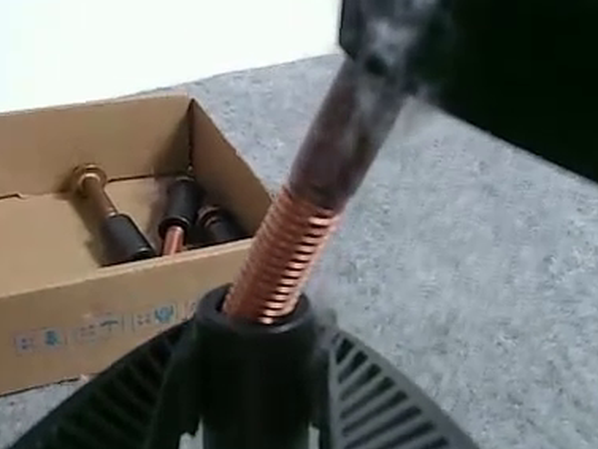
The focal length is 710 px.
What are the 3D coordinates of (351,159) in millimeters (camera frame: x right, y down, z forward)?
(8, -10, 110)

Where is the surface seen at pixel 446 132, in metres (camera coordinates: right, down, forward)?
(0.111, -0.070, 0.554)

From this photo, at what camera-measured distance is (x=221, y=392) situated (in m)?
0.123

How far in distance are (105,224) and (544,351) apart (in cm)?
23.2

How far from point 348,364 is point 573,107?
55mm

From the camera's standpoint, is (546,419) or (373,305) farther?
(373,305)

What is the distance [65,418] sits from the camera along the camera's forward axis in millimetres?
102

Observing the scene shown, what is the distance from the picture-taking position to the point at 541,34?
0.279 feet

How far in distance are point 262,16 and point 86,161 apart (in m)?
0.251

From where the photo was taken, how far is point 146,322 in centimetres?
29.6

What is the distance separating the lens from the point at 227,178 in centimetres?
40.1

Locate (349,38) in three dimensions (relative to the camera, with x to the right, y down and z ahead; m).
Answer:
(0.007, -0.027, 0.105)

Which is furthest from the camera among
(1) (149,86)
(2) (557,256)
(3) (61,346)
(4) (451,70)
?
(1) (149,86)

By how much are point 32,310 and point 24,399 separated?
36mm

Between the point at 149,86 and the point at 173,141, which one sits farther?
the point at 149,86

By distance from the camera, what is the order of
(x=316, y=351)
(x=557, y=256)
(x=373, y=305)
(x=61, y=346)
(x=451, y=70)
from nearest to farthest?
(x=451, y=70), (x=316, y=351), (x=61, y=346), (x=373, y=305), (x=557, y=256)

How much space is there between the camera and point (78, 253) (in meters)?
0.372

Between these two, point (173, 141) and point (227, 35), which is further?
point (227, 35)

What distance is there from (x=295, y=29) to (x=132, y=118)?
0.257m

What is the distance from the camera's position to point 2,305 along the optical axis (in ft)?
0.855

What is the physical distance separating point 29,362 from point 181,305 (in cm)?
6.5

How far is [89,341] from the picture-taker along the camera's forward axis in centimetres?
28.5

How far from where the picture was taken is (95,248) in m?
0.381
